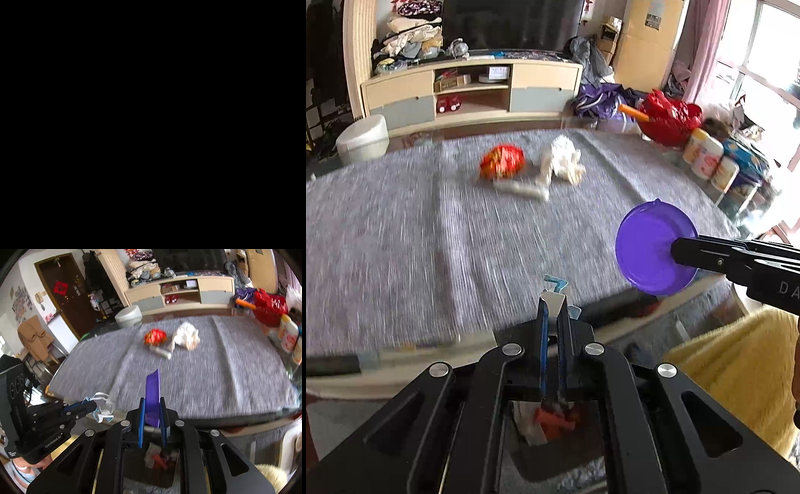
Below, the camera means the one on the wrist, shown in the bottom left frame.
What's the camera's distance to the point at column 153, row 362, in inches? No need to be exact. 13
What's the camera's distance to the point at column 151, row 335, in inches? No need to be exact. 14
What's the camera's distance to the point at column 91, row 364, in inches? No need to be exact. 17
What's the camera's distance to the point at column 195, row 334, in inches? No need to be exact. 12
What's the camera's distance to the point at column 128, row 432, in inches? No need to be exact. 3
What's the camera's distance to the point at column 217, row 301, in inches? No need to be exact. 44
